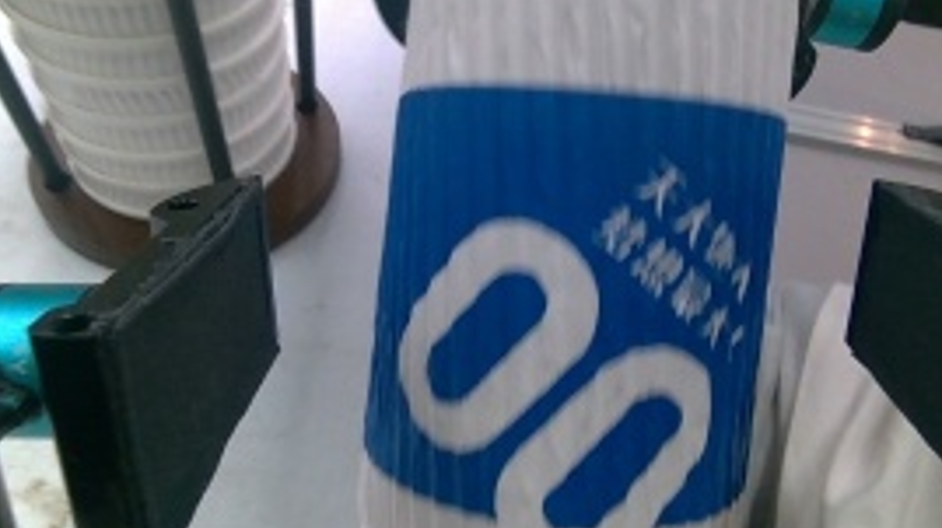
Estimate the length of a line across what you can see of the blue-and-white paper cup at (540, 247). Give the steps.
Real size: about 4.5 cm
Opposite edges: (387, 233), (767, 268)
Apparent size = sqrt((767 - 387)^2 + (268 - 233)^2) = 382 px
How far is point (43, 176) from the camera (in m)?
0.258
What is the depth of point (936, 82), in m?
1.048
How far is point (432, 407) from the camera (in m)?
0.088
